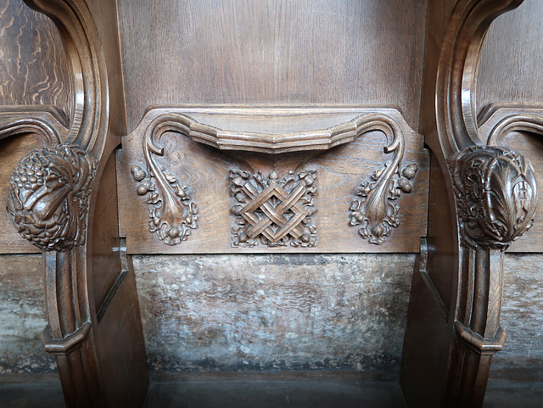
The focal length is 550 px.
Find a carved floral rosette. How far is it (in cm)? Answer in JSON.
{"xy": [52, 196], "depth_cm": 87.2}
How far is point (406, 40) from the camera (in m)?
1.080
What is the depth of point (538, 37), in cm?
105.8
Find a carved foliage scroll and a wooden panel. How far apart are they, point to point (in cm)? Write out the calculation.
Carved foliage scroll: pixel (165, 187), depth ~ 109.3 cm
Wooden panel: pixel (327, 198), depth ~ 111.1 cm
Difference across the image ~ 32.3 cm
Depth difference = 111.1 - 109.3 = 1.8 cm
Straight-line distance = sqrt(difference across the image**2 + depth difference**2) = sqrt(32.3**2 + 1.8**2) = 32.4 cm
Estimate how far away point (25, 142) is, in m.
1.084
